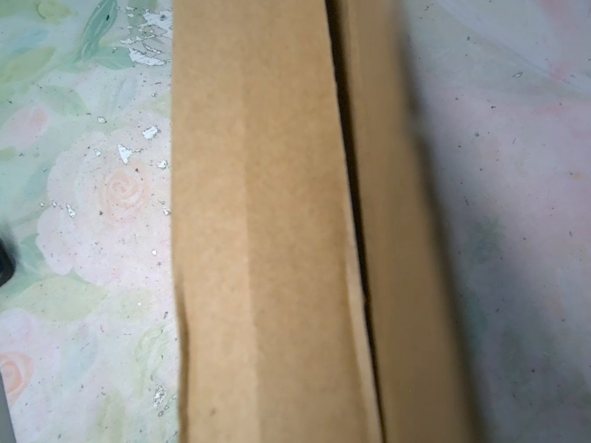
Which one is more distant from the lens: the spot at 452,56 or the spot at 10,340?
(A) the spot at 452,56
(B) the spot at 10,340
(A)

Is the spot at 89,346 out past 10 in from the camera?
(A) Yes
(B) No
(B)

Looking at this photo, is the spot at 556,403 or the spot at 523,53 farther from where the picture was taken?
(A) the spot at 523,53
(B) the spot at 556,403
(A)

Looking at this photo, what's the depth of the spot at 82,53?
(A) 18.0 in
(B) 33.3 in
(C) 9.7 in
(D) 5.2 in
(C)

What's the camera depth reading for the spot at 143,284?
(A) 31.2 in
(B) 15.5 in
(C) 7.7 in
(C)

